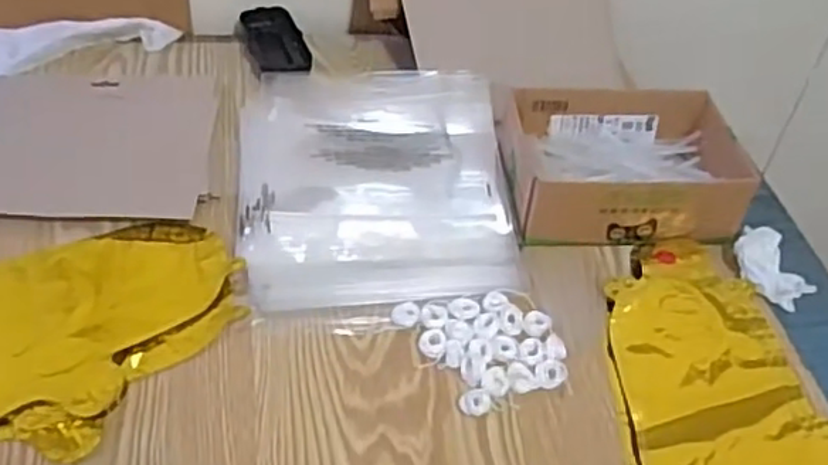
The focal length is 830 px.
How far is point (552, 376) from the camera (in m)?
0.57
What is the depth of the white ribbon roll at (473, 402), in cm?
55.2
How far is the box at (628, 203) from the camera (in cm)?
70.0
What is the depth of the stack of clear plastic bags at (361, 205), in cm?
69.8
